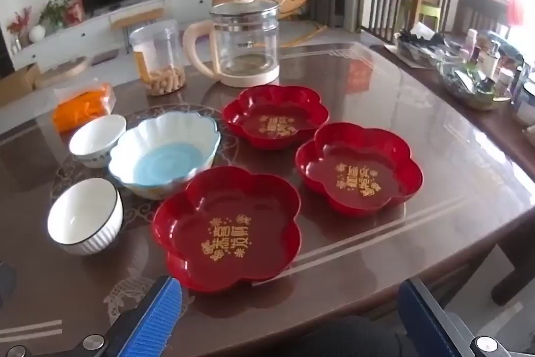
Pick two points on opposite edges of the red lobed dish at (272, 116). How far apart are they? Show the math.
True size: about 18.4 cm
Edges: (223, 117), (328, 117)
Size in pixels = 328 - 223 = 105 px
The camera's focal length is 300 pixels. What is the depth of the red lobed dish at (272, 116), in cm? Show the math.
Depth = focal length * true size / size in pixels = 300 * 18.4 / 105 = 52.6 cm
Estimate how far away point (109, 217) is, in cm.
32.2
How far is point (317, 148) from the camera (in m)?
0.459
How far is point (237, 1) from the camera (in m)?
0.547
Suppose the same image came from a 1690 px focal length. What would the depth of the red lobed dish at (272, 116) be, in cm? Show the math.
Depth = focal length * true size / size in pixels = 1690 * 18.4 / 105 = 296.2 cm
